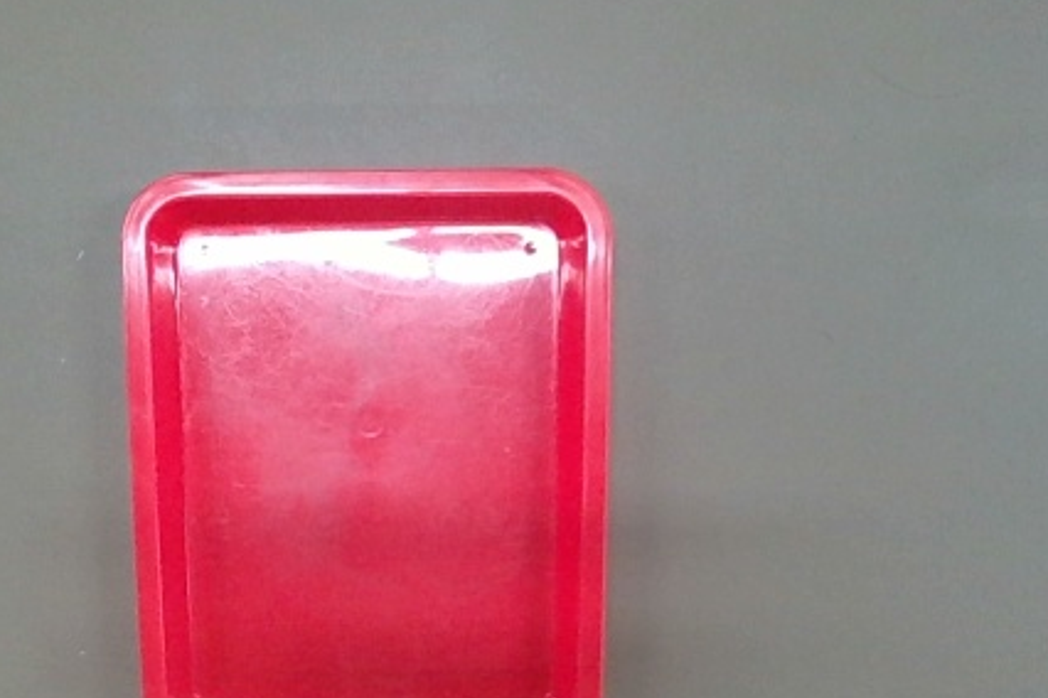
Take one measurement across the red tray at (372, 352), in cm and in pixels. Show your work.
True size ≈ 26.2 cm
Opposite edges: (134, 465), (603, 465)
Size in the image = 603 - 134 = 469 px
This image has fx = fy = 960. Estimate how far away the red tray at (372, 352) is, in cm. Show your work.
Depth = focal length * true size / size in the image = 960 * 26.2 / 469 = 53.6 cm
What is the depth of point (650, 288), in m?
0.543
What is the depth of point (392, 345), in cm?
54.6
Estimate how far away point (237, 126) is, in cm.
53.4
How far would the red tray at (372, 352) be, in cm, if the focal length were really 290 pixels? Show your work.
Depth = focal length * true size / size in the image = 290 * 26.2 / 469 = 16.2 cm
